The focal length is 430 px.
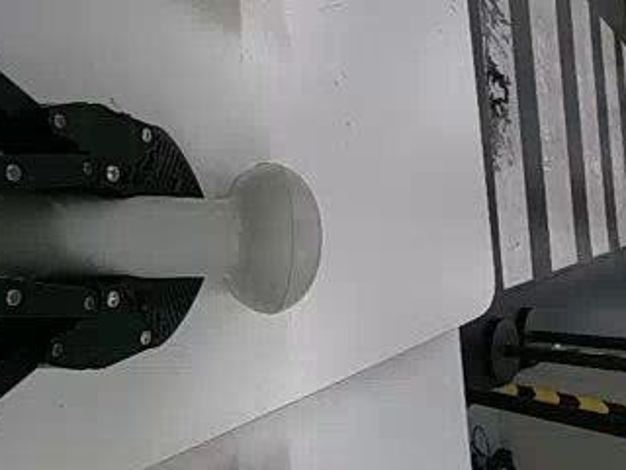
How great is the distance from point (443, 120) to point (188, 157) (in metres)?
0.269

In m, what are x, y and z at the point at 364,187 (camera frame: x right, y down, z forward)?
(0.040, -0.037, 0.323)

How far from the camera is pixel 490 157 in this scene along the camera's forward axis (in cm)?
215.5

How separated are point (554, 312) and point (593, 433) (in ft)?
3.291

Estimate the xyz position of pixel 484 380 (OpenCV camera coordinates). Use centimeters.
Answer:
(81.1, 69.1, 197.3)

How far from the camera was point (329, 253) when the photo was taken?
0.293m

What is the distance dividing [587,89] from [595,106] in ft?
0.759

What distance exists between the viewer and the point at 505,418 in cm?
205.7

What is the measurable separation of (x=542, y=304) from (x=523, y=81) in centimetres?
136.7

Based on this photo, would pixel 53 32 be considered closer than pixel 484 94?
Yes

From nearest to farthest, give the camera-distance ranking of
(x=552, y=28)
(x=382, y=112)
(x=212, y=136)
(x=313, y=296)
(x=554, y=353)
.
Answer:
(x=212, y=136) → (x=313, y=296) → (x=382, y=112) → (x=554, y=353) → (x=552, y=28)

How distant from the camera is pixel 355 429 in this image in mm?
361

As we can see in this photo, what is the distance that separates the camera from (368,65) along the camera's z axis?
334 millimetres

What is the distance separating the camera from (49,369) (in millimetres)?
181

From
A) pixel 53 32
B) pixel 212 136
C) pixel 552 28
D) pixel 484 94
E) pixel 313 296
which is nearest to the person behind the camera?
pixel 53 32

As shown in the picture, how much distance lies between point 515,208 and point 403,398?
221.5cm

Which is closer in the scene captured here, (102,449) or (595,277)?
(102,449)

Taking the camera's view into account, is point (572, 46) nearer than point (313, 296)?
No

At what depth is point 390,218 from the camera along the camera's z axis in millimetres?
341

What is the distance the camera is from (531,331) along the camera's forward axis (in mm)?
2309

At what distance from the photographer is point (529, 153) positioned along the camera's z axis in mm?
2512

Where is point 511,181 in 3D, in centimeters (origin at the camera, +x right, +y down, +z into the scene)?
(110.7, -30.0, 231.3)

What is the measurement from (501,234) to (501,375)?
0.711 meters
